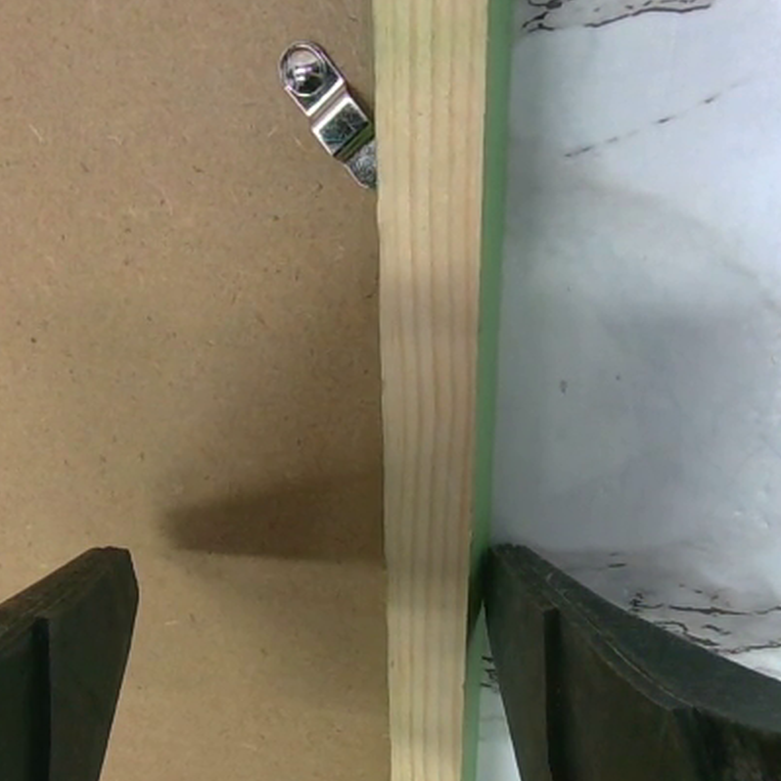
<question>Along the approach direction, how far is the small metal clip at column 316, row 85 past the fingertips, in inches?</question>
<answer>1.6 in</answer>
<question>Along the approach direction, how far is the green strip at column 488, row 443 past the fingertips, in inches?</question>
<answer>0.3 in</answer>
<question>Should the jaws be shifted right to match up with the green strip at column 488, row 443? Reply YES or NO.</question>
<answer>YES</answer>
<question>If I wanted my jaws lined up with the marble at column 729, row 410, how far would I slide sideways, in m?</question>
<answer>Right 0.070 m</answer>
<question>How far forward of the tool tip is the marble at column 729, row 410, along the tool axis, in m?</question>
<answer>0.005 m</answer>
